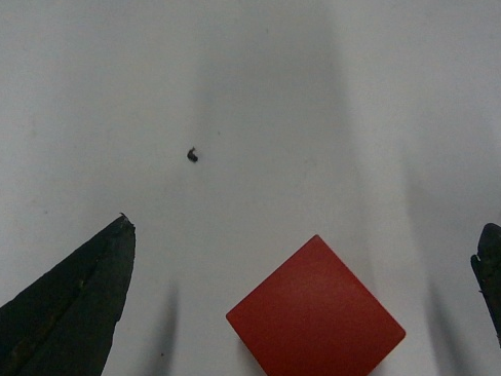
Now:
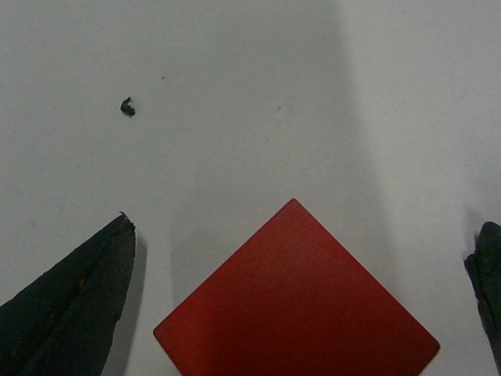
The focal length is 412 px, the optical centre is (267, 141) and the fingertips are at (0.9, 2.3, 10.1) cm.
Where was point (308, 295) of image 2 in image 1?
[324, 299]
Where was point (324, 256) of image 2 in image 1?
[336, 276]
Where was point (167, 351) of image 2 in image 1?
[235, 330]
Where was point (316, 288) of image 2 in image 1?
[330, 298]
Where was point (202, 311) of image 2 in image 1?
[256, 306]
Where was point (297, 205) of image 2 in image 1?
[318, 239]
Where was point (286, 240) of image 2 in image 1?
[311, 265]
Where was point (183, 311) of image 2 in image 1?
[243, 305]
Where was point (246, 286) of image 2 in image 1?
[284, 295]
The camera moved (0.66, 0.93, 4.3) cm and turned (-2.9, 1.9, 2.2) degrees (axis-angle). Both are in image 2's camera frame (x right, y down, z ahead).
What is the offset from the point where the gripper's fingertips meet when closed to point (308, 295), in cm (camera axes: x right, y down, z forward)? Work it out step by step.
In image 1: (324, 299)
Lens distortion: small
Corrected for the turn = (324, 299) rotated by (2.9, -1.9, -2.2) degrees = (315, 273)
Shift in y = 273 - 295 = -22 px
Pixels from centre = 273 - 141 = 132 px
Depth = (focal length * move down - pixels from centre * move ahead) / shift = (412 * 0.93 - 132 * 4.3) / (-22) = (383.16 - 567.6) / (-22) = -184.44 / (-22) = 8.4 cm
Right of the camera = (x - centre x) * depth / focal length = (308 - 267) * 8.4 / 412 = 0.8 cm
Down from the camera = (y - centre y) * depth / focal length = (295 - 141) * 8.4 / 412 = 3.1 cm
Offset = (right, down, depth) - fingertips = (0.8, 3.1, 8.4) - (0.9, 2.3, 10.1) = (-0.1, 0.8, -1.7) cm
Would the fingertips close on that exact spot? yes
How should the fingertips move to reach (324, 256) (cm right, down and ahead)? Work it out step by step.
In image 1: (336, 276)
Lens distortion: small
Corrected for the turn = (336, 276) rotated by (2.9, -1.9, -2.2) degrees = (326, 250)
Shift in y = 250 - 256 = -6 px, too small to triangulate
Estimated depth: about 8.8 cm
Right of the camera = (x - centre x) * depth / focal length = (324 - 267) * 8.8 / 412 = 1.2 cm
Down from the camera = (y - centre y) * depth / focal length = (256 - 141) * 8.8 / 412 = 2.5 cm
Offset = (right, down, depth) - fingertips = (1.2, 2.5, 8.8) - (0.9, 2.3, 10.1) = (0.3, 0.2, -1.3) cm
Would the fingertips close on that exact spot? yes
